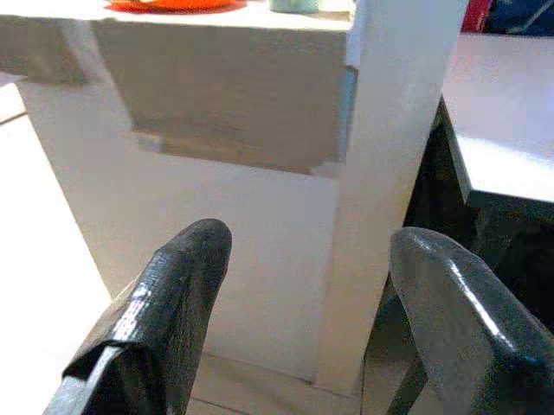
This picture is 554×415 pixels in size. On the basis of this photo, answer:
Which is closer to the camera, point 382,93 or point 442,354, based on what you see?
point 442,354

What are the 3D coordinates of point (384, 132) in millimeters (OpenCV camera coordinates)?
(123, -87, 412)

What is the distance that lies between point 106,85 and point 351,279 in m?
0.468

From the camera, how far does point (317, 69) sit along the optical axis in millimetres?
384

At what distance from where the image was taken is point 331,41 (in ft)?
1.196

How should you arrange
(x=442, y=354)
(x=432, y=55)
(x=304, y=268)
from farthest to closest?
(x=304, y=268)
(x=432, y=55)
(x=442, y=354)

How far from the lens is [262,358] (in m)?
0.862

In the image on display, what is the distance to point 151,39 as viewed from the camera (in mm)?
412

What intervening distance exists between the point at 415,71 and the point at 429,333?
0.349 meters

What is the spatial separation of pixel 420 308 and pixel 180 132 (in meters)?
0.455

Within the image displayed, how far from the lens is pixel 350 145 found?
0.432 metres

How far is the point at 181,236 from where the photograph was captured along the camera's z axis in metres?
0.088

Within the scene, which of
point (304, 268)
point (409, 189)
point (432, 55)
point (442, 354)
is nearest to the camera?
point (442, 354)

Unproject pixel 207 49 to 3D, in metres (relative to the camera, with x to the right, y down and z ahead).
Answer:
(-0.083, -0.181, 0.402)

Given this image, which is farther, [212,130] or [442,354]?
[212,130]

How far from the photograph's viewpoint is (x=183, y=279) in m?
0.069

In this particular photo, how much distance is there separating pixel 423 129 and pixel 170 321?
400 mm

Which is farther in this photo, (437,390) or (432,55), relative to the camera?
(432,55)

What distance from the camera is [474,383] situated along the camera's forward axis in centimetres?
6.4

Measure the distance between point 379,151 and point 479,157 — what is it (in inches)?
5.04

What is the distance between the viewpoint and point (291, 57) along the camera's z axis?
383mm

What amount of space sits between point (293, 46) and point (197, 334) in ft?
1.177

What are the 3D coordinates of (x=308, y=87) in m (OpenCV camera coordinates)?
(0.033, -0.135, 0.398)
